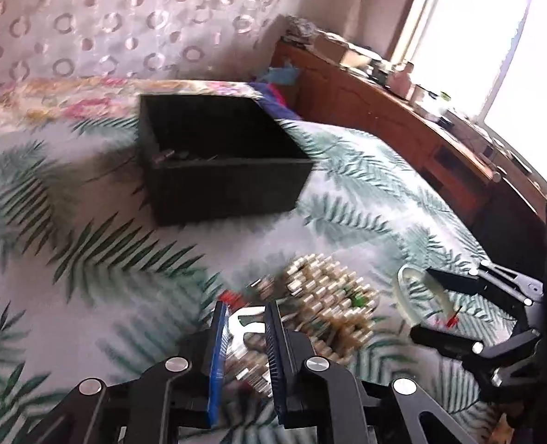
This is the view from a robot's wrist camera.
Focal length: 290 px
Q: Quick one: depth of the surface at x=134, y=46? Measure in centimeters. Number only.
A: 150.8
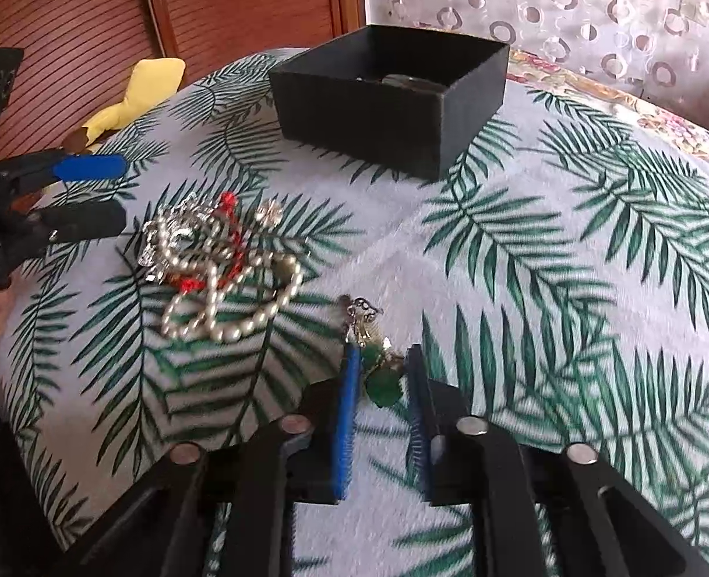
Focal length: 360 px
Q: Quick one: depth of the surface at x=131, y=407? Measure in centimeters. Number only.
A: 13.8
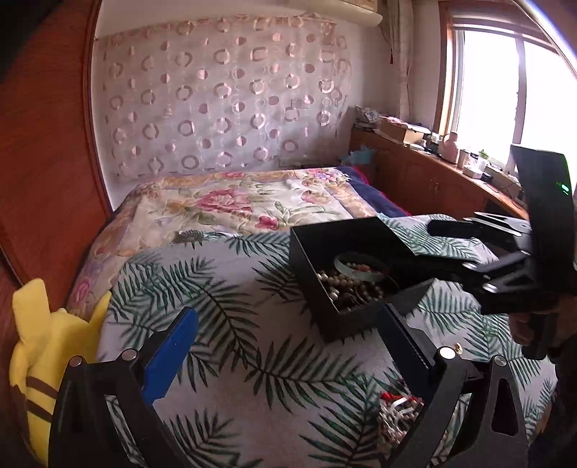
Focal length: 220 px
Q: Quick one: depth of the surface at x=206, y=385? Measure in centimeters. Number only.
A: 16.2
